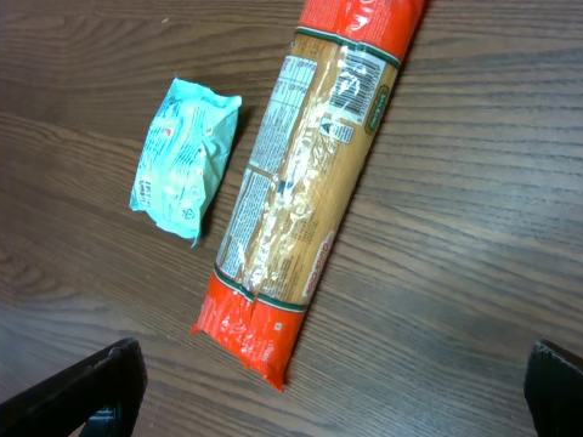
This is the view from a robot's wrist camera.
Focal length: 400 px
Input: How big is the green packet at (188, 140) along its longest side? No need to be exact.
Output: 13 cm
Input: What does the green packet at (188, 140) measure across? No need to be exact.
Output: 7 cm
